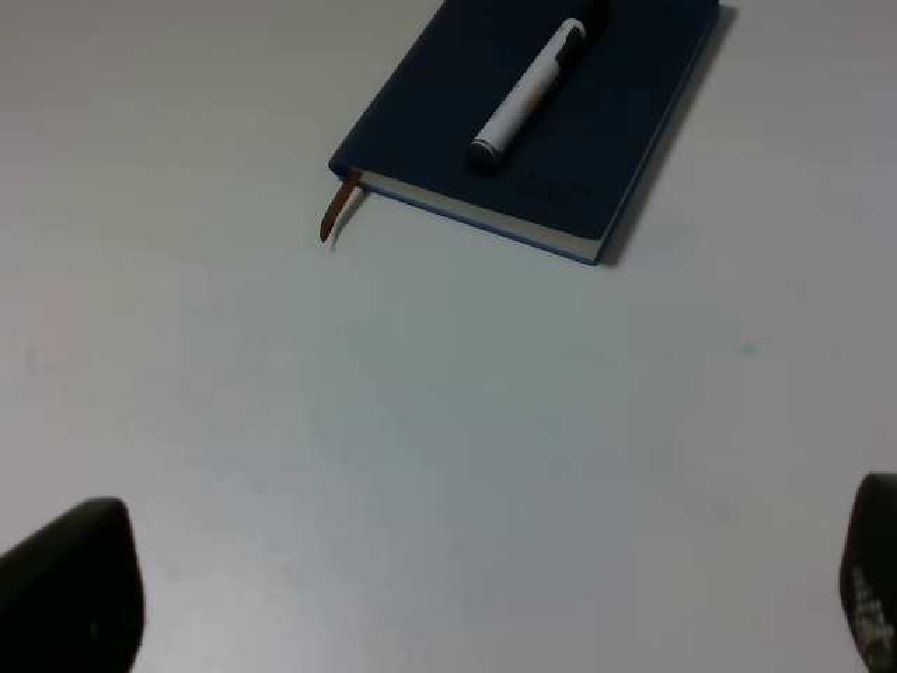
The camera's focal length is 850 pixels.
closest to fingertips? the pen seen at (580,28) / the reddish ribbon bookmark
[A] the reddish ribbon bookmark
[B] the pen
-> [A]
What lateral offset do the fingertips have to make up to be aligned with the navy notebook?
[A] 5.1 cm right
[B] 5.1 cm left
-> [A]
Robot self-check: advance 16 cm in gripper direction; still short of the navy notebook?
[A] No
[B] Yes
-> [B]
